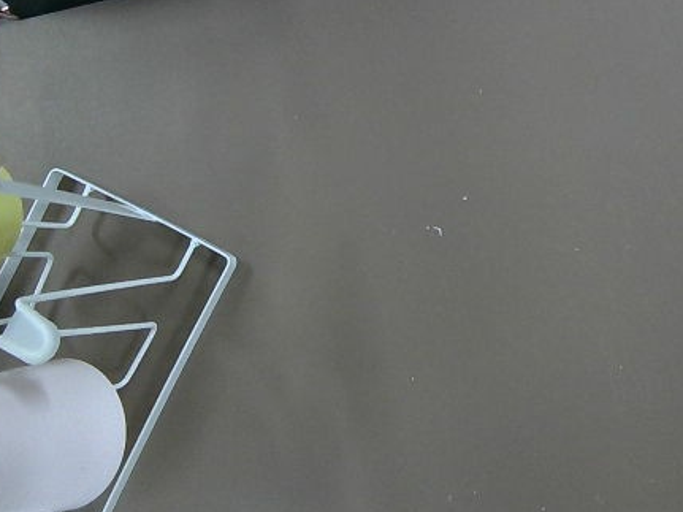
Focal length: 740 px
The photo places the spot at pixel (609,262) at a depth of 43.3 cm.
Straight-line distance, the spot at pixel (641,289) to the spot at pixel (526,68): 15.1 cm.
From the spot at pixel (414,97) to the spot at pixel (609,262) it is 15.7 cm.
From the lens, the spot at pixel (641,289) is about 42.9 cm away.
